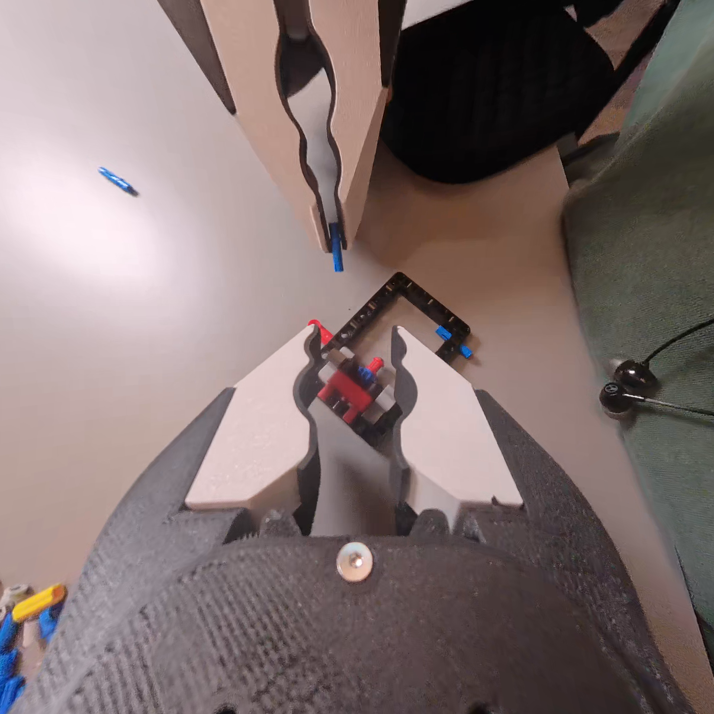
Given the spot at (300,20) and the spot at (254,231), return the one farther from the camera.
the spot at (254,231)
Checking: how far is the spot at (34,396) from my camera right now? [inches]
roughly 6.3 inches
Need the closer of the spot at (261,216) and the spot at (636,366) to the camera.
the spot at (636,366)
